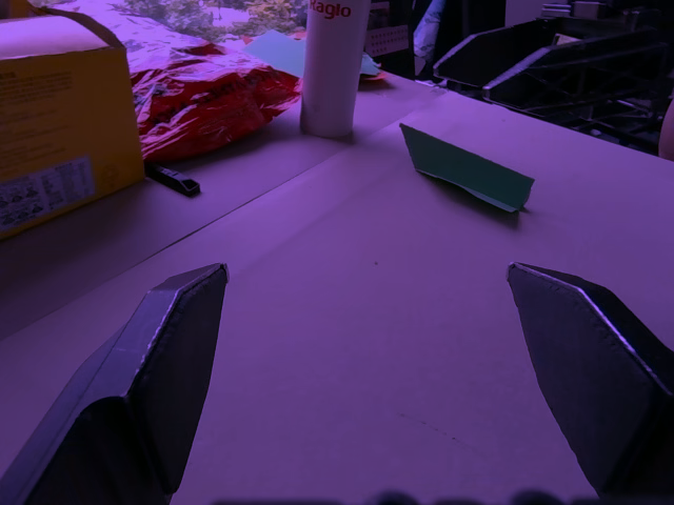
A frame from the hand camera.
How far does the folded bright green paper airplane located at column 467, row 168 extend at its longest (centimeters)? About 11.8 cm
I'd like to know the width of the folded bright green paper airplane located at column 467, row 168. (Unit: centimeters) About 3.1 cm
